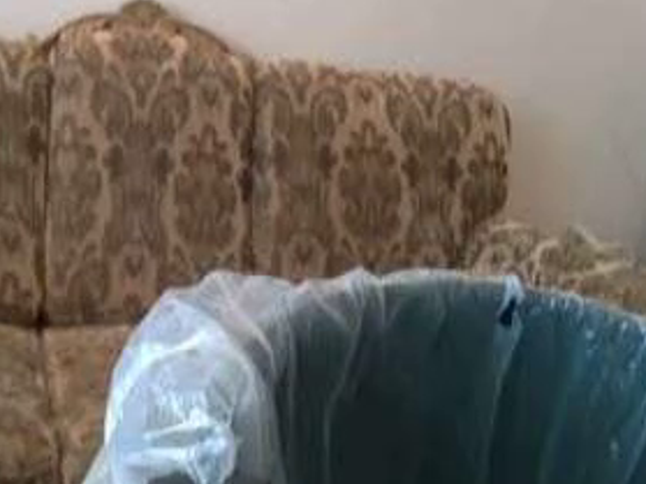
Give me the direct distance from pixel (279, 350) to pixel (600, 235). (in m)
2.75
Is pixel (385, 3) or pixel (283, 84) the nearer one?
pixel (283, 84)
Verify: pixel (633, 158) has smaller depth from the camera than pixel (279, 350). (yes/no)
no
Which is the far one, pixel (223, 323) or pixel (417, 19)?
pixel (417, 19)
